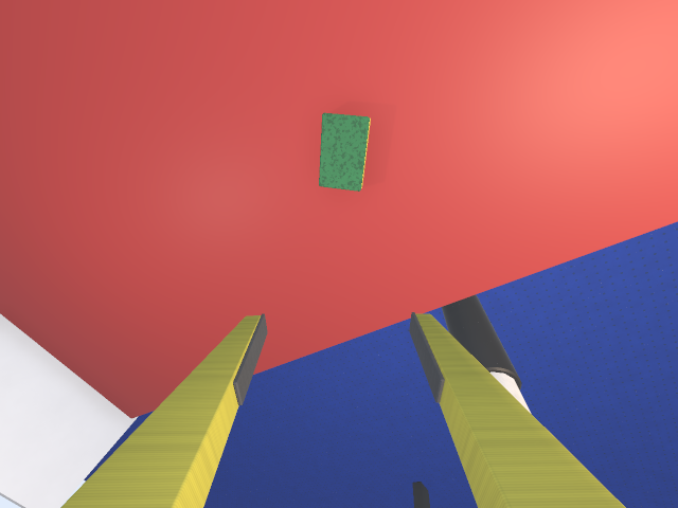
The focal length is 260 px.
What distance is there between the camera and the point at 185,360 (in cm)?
60.0

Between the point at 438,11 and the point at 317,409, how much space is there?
1.879 metres

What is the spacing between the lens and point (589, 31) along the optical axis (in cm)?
25.8

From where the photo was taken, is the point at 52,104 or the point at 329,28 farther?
the point at 52,104

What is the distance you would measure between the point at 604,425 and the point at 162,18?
218.6 cm

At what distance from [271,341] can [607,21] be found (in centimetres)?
62.6

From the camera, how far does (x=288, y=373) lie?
155.7 cm

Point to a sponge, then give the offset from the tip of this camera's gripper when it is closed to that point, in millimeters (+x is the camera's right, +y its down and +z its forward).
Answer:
(343, 150), offset (6, -150, 233)

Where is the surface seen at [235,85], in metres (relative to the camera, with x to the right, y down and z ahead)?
(-0.132, -0.216, 0.333)

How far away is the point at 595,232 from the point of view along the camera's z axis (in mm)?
337

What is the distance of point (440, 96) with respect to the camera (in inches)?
11.90

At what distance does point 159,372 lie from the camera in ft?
2.095

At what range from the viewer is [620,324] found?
3.523 feet

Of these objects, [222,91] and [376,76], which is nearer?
[376,76]

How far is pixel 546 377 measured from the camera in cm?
125.3

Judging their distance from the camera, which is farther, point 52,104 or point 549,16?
point 52,104

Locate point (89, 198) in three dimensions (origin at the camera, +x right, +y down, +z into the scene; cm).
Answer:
(-42.8, -9.5, 44.8)

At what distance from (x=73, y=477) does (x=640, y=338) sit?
1.957 metres
